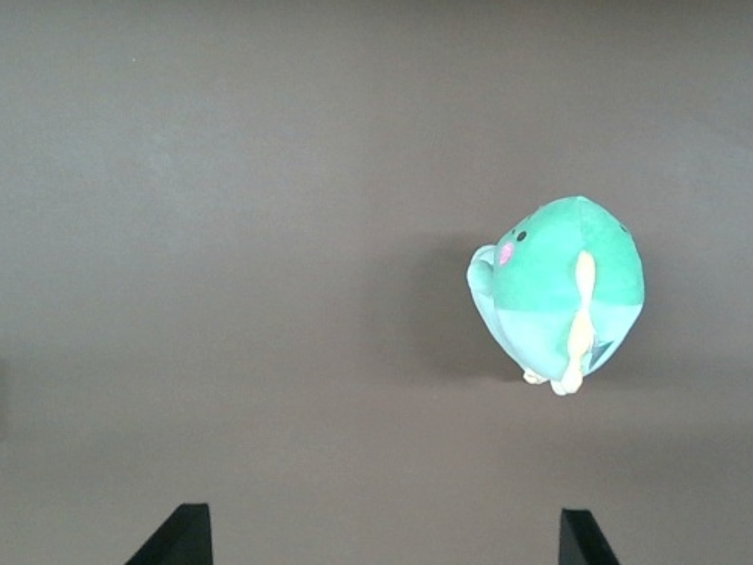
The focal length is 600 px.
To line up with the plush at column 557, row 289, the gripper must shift right.
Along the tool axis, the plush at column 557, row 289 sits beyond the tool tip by 0.227 m.
